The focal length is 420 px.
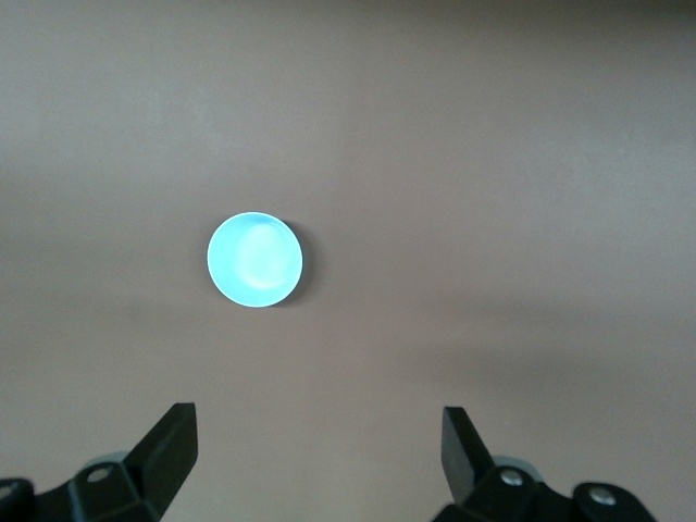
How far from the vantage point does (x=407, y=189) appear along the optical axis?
0.545 metres

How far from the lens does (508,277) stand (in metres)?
0.553

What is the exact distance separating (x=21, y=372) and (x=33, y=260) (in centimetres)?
17.0

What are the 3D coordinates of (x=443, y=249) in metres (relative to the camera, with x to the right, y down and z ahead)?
(0.121, -0.017, 0.553)

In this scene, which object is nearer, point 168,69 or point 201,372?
point 168,69

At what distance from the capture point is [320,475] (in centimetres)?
60.8

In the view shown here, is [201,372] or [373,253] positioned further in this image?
[201,372]

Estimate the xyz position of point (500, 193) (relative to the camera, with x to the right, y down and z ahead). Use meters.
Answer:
(0.193, -0.089, 0.539)

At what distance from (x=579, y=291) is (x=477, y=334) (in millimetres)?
142

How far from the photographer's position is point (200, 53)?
0.534 metres

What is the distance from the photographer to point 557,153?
52.8 cm

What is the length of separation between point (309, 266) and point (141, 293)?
0.239 meters

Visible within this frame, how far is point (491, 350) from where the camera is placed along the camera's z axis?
1.859 feet

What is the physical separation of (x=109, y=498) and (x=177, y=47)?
0.572m

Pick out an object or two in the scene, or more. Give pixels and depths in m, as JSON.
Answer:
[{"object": "blue bowl", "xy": [255, 260], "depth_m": 0.560}]

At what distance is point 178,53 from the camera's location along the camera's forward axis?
53.5 centimetres

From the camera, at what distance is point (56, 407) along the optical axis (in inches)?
24.25
